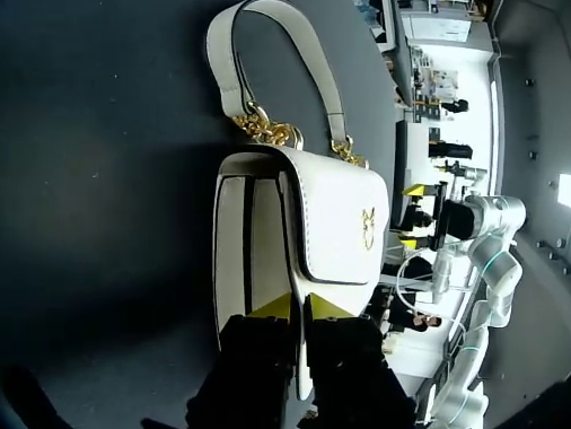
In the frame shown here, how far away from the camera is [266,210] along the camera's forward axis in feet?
0.386

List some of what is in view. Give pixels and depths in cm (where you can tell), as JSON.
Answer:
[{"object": "small gold clasp", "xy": [367, 217]}, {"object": "short white curved handle", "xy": [317, 57], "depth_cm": 17.0}, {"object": "body via gold chain links", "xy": [268, 129]}, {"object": "handbag", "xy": [323, 226], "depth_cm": 11.3}]

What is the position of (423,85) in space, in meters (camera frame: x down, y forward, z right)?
(-2.877, 4.080, 3.025)

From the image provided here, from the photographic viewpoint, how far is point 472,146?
12.061 ft

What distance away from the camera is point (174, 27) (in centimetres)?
7.6

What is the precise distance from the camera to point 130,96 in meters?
0.071

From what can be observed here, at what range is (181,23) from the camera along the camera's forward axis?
7.8 centimetres

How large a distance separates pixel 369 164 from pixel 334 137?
209 millimetres

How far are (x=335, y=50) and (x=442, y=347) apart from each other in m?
6.132

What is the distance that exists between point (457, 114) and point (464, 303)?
4.079 meters

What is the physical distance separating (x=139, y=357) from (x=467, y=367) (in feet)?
2.790

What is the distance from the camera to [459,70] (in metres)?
3.480

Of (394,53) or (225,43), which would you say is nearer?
(225,43)

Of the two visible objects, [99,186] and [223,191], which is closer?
[99,186]

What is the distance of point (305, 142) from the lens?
19.6 centimetres

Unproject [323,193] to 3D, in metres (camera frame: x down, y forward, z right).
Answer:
(-0.010, 0.115, 0.018)

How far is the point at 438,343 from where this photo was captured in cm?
407.4
